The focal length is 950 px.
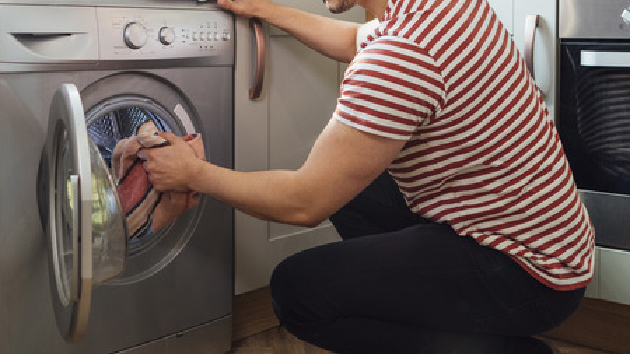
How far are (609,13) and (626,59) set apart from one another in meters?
0.12

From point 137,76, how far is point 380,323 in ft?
2.30

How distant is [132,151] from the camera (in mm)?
1696

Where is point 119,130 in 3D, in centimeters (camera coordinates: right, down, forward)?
(-41, -10, 199)

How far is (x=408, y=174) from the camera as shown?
1761 millimetres

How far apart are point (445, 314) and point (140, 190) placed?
594 millimetres

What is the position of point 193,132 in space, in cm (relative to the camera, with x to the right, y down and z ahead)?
(-26, -10, 209)

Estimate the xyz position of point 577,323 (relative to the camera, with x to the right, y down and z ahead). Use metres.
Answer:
(0.67, 0.37, 2.41)

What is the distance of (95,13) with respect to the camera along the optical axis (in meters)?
1.86

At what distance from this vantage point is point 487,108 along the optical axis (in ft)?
5.42

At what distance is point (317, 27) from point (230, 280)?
2.06 feet

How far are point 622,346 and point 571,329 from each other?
140 millimetres

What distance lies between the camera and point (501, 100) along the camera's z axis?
1663 millimetres

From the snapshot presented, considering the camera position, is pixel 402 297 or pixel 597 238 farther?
pixel 597 238

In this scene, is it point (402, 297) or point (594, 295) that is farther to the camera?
point (594, 295)

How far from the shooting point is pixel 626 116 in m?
2.20

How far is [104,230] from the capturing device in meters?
1.52

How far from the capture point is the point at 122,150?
1.71 metres

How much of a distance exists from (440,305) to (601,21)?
2.90ft

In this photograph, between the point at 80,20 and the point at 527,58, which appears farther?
the point at 527,58

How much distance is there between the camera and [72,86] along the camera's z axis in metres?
1.48
